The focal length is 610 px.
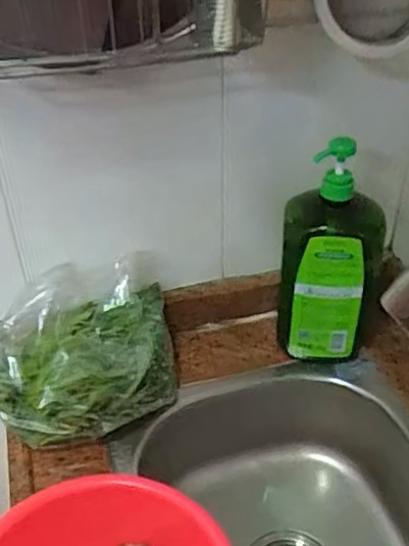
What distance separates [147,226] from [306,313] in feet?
0.762

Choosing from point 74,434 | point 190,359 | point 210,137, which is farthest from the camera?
point 190,359

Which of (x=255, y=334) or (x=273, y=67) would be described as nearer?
(x=273, y=67)

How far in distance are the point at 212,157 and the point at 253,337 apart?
0.828 ft

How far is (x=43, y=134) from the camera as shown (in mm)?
641

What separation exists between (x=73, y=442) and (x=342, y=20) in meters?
0.539

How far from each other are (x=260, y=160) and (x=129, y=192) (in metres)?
0.168

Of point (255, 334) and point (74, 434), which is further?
point (255, 334)

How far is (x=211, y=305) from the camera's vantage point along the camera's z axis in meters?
0.826

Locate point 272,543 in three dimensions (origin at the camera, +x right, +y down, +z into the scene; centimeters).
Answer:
(8.4, 33.1, 73.4)

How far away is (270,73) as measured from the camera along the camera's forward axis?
696 millimetres

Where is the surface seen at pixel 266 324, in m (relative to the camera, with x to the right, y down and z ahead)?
(0.087, 0.071, 0.852)

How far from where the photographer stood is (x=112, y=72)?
23.09 inches

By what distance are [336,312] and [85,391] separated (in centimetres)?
31.1

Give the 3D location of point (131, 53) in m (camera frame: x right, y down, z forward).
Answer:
(-0.067, -0.199, 0.570)

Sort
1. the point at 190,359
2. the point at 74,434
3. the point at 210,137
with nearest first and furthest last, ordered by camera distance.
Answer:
the point at 74,434 → the point at 210,137 → the point at 190,359

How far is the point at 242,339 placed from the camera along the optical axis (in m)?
0.837

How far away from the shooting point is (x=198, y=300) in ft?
2.695

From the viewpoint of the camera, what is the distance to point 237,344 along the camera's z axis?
827 mm

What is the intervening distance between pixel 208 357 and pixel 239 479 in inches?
6.78

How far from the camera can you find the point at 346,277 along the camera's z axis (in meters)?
0.712

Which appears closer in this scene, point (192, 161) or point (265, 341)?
point (192, 161)

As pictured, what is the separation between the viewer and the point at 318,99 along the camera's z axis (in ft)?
2.354
